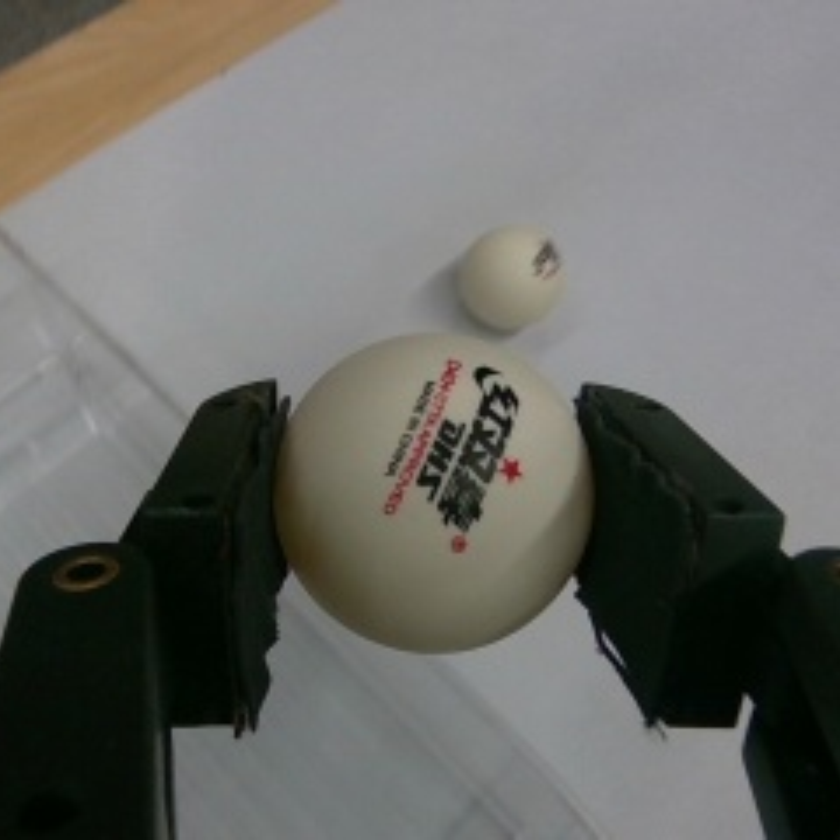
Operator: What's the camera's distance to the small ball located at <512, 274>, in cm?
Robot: 27.9 centimetres
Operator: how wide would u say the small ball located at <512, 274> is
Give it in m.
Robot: 0.039 metres
